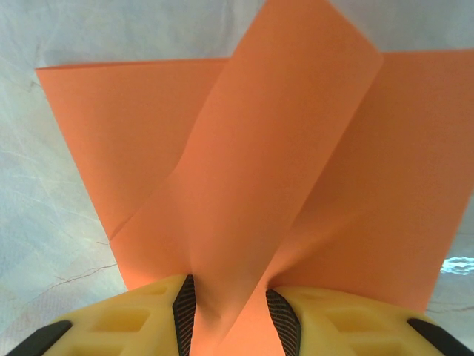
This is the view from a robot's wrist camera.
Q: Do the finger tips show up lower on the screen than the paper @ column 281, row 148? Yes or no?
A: Yes
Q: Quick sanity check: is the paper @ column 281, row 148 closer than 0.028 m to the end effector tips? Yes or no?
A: No
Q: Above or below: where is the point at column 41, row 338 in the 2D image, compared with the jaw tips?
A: Below
